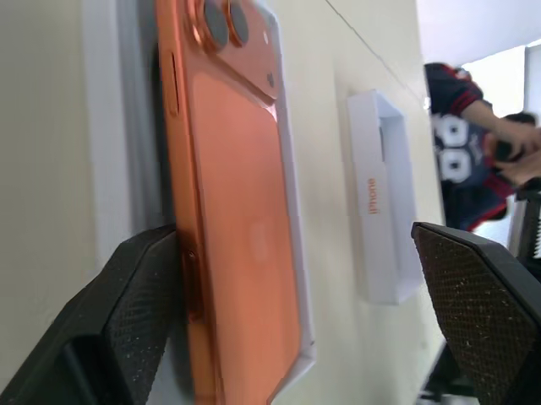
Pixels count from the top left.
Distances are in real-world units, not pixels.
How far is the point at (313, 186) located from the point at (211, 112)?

About 13.5 centimetres apart.

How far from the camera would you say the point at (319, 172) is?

It's 24.0 centimetres away.

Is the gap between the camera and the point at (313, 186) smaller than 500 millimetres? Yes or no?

yes

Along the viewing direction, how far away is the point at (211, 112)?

Estimated at 10.3 centimetres.

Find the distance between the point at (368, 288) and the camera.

Somewhere near 28.9 centimetres.

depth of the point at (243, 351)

Roughly 10.5 centimetres.

